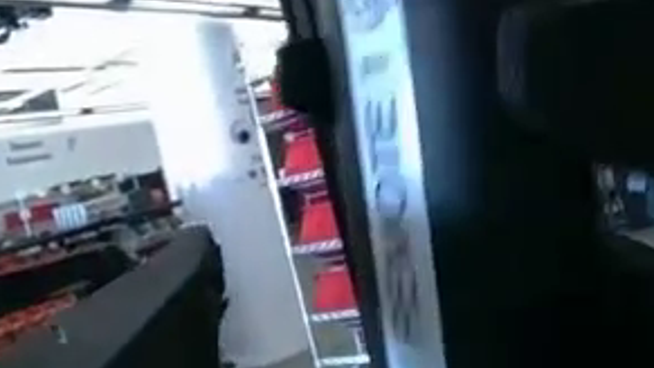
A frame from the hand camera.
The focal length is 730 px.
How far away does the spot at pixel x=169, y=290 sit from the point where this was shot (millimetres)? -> around 83 millimetres
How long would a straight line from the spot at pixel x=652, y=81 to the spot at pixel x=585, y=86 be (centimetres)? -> around 1.0 centimetres
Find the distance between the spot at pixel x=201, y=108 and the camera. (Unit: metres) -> around 4.482 metres
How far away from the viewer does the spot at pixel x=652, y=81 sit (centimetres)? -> around 9.5 centimetres
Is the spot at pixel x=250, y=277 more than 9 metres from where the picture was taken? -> no
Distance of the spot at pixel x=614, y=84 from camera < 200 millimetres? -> yes
